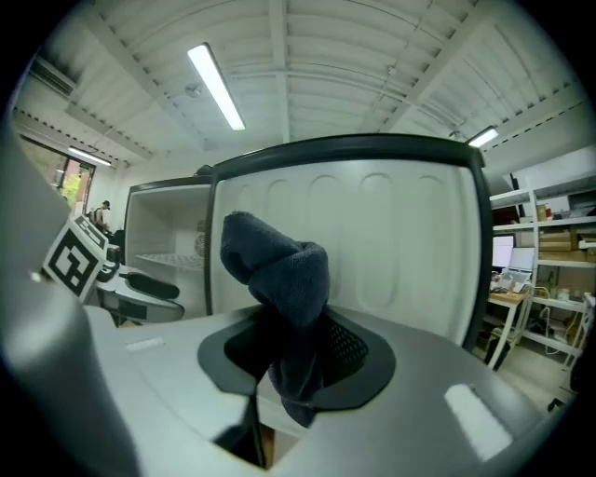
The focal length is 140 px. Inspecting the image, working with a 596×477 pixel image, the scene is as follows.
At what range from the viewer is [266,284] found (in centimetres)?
8.3

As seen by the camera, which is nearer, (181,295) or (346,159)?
(346,159)

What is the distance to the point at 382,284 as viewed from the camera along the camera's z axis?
12.9 cm

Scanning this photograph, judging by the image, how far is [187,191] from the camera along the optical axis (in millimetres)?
286

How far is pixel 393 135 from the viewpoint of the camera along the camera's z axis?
0.395ft

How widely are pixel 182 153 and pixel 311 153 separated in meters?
3.893

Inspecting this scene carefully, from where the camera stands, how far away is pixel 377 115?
148.7 centimetres

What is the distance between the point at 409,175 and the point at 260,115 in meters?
2.463

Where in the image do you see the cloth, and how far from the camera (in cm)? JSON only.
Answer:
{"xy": [278, 271], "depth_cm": 8.2}

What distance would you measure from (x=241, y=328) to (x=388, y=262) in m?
0.139

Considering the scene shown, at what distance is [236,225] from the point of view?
77mm

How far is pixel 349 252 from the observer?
5.70 inches

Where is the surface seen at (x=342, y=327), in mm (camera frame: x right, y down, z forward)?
(22, 49, 66)

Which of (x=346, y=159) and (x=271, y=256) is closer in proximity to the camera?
(x=271, y=256)

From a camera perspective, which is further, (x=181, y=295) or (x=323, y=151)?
(x=181, y=295)

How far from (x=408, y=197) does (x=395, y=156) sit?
0.048 metres

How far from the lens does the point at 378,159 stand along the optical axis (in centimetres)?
13.6

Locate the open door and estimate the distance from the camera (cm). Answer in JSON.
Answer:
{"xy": [391, 243], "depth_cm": 12.9}

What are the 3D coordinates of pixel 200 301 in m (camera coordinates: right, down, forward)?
(-0.396, 0.262, 0.459)
